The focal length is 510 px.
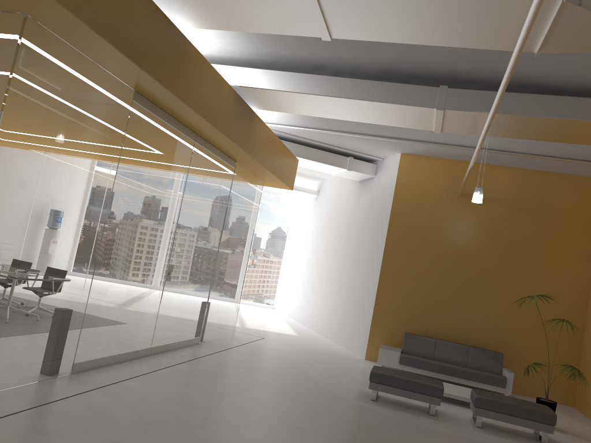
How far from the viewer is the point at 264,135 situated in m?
8.97

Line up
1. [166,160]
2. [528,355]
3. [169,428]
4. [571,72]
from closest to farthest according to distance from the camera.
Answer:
[169,428]
[571,72]
[166,160]
[528,355]

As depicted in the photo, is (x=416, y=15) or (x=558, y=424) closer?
(x=416, y=15)

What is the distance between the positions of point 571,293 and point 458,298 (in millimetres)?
2122

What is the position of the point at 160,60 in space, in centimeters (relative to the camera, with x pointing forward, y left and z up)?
(547, 144, 172)

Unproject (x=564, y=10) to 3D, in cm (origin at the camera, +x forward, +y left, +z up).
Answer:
(421, -221, 174)

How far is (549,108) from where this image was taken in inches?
252

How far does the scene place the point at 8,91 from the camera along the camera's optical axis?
426cm

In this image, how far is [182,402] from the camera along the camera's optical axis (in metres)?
5.41

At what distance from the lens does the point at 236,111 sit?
7.65 meters

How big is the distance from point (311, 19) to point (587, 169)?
721 cm

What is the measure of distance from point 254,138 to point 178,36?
294cm

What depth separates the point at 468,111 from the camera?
664 cm

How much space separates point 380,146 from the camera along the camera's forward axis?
431 inches

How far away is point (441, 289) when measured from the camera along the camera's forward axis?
1060 centimetres

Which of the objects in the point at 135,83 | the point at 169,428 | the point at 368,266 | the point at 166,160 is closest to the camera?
the point at 169,428

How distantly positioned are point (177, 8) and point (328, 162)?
6792 millimetres

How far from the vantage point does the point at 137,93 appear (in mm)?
6000

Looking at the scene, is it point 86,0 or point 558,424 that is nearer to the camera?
point 86,0

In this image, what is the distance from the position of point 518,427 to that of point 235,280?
5.54m

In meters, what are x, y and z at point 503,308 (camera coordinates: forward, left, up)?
(10.27, -4.18, -1.75)

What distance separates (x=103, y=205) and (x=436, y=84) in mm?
4703
